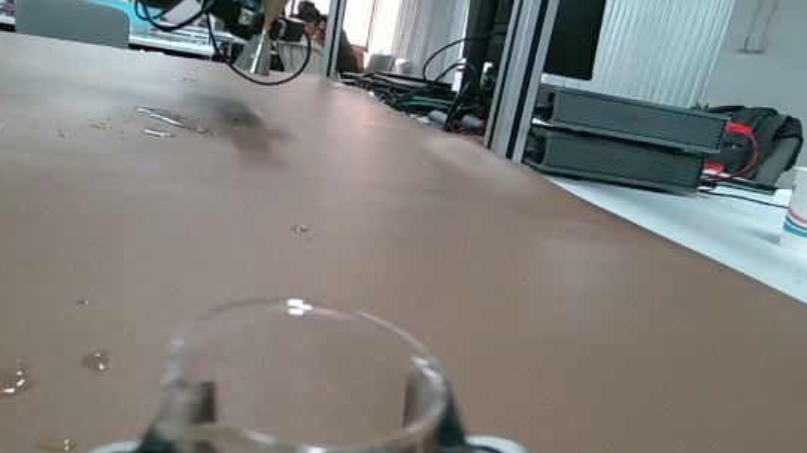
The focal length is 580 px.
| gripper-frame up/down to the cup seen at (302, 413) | down by 1.0cm |
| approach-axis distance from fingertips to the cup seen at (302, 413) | 1.2cm |
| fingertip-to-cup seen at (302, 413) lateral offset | left by 0.5cm |
